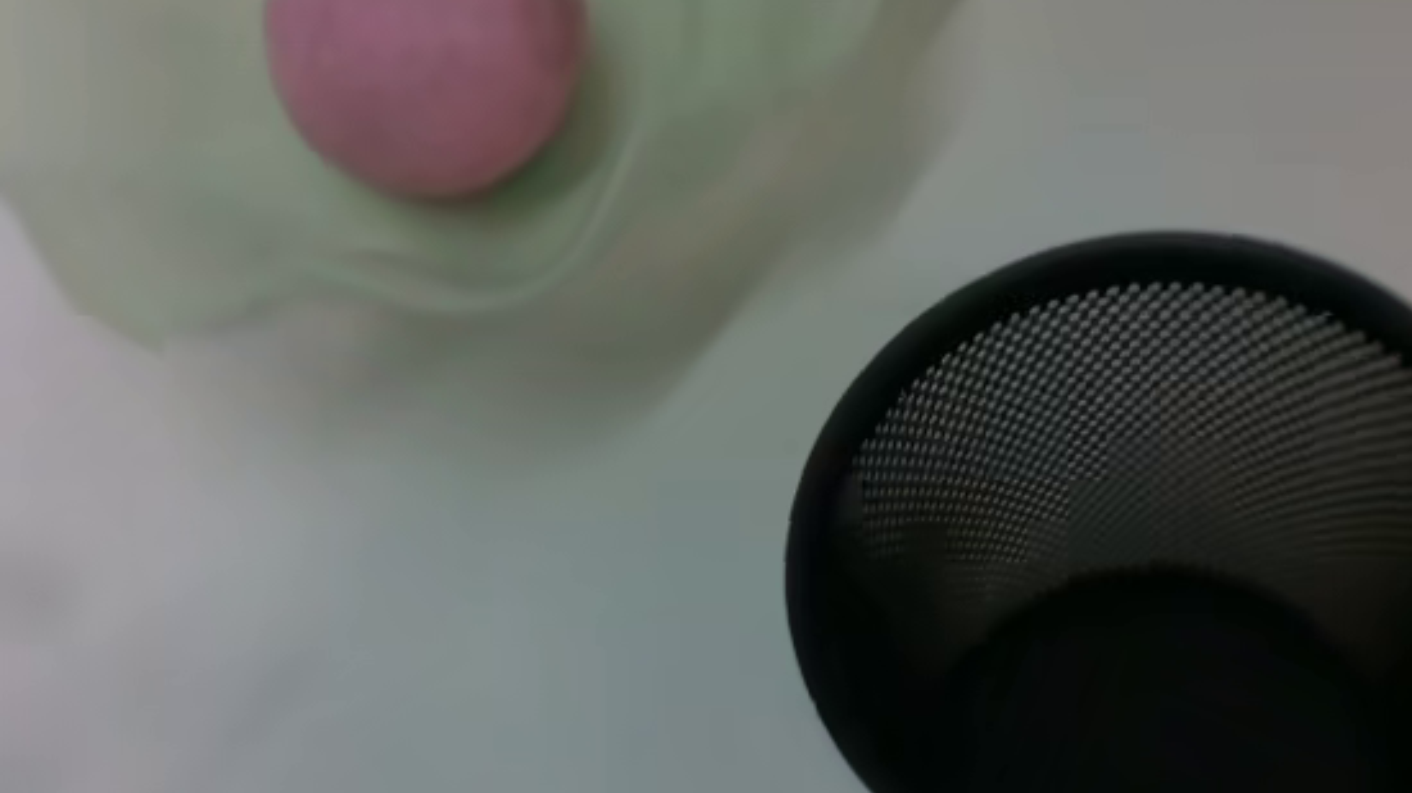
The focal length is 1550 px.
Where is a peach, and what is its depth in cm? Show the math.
Position in the image: (422, 80)
Edge pixels: (278, 93), (571, 93)
Size in the image = 571 − 278 = 293 px
Real size ≈ 5.5 cm
Depth = focal length × real size / size in the image = 1550 × 5.5 / 293 = 29.1 cm
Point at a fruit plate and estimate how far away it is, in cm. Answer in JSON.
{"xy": [183, 245], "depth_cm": 34.6}
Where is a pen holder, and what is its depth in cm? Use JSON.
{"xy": [1166, 632], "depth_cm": 27.1}
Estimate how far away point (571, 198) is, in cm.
32.5
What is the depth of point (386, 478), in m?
0.320
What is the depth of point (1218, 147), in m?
0.315
